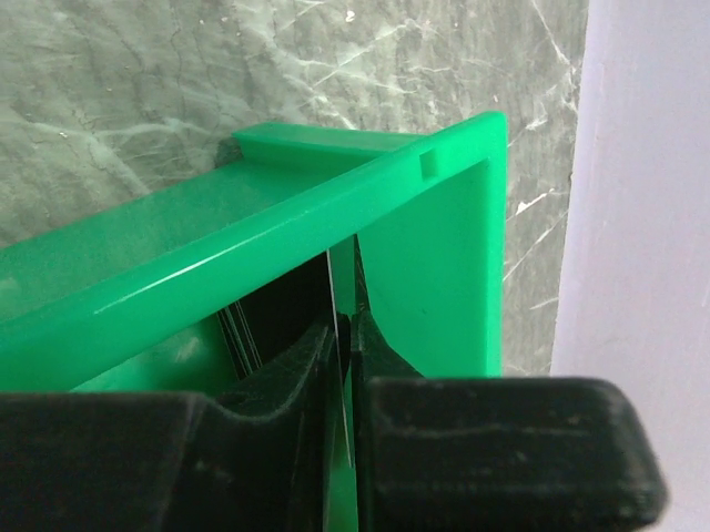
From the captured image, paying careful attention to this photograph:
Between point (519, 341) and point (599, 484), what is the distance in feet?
1.249

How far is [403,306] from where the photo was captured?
0.555ft

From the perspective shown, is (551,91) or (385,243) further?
(551,91)

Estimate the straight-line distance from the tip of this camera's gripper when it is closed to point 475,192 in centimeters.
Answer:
5.7

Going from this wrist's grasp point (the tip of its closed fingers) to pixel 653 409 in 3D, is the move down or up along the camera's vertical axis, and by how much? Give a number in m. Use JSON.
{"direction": "down", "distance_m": 0.131}

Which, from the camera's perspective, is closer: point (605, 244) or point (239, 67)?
point (239, 67)

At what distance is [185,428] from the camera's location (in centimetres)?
3.2

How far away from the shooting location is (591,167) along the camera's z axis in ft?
1.268

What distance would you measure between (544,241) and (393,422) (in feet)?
1.209

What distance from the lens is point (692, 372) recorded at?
0.395m

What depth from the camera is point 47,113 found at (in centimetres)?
11.0

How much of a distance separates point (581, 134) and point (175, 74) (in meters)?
0.347

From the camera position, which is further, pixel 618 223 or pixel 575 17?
pixel 618 223

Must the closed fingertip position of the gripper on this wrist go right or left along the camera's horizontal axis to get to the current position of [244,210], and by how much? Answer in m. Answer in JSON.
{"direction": "left", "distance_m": 0.025}

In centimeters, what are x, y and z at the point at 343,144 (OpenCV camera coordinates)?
(-0.5, -2.9, 10.8)

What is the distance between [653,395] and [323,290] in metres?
0.432

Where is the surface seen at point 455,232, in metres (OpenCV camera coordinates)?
(0.028, -0.009, 0.133)

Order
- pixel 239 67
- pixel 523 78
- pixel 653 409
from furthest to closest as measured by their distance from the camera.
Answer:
pixel 653 409, pixel 523 78, pixel 239 67

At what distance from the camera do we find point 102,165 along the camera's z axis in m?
0.122

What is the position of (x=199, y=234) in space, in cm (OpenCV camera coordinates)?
(-3.5, -0.6, 9.2)

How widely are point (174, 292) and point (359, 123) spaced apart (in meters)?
0.141

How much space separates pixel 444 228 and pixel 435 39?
0.395 ft

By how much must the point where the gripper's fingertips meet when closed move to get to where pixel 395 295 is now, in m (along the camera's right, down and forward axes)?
(0.016, -0.004, 0.020)

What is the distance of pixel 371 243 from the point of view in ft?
0.540

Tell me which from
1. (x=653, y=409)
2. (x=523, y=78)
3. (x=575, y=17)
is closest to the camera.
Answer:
(x=523, y=78)

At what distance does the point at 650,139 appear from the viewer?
34.9 cm

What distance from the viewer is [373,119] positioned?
19.2 cm
